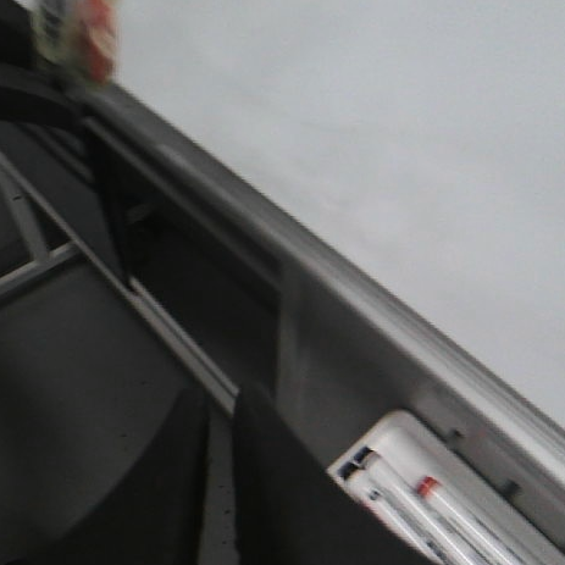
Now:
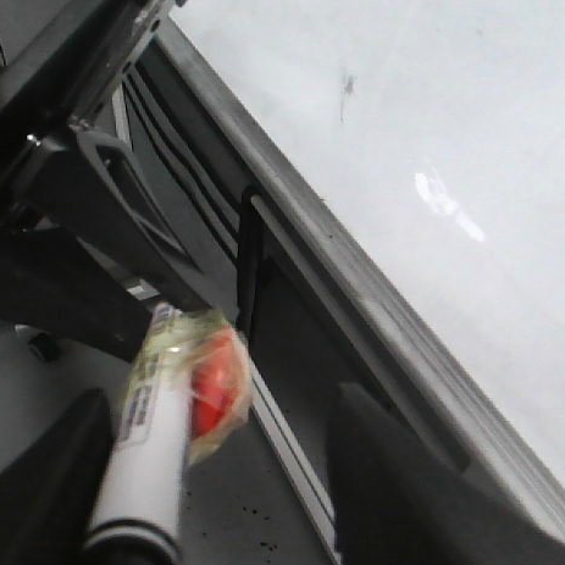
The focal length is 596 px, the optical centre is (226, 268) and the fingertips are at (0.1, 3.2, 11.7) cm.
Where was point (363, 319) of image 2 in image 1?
[159, 161]
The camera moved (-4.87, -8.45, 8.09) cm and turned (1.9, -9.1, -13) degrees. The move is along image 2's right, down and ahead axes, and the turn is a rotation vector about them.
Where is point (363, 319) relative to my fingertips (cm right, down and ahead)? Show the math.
Same point in image 1: (159, 161)
Lens distortion: small
Corrected for the turn = (159, 161) rotated by (-1.9, 9.1, 13) degrees = (277, 180)
Disparity in y = 180 - 319 = -139 px
Pixels from centre = 180 - 268 = -88 px
Depth = (focal length * move down - pixels from centre * move ahead) / disparity = (596 * (-8.45) - (-88) * 8.09) / (-139) = (-5036.2 - (-711.92)) / (-139) = -4324.28 / (-139) = 31.1 cm
Right of the camera = (x - centre x) * depth / focal length = (363 - 226) * 31.1 / 596 = 7.1 cm
Down from the camera = (y - centre y) * depth / focal length = (319 - 268) * 31.1 / 596 = 2.7 cm
From the fingertips = (right, down, depth) - fingertips = (7.1, 2.7, 31.1) - (0.1, 3.2, 11.7) = (7.0, -0.5, 19.4) cm
Between the fingers? no
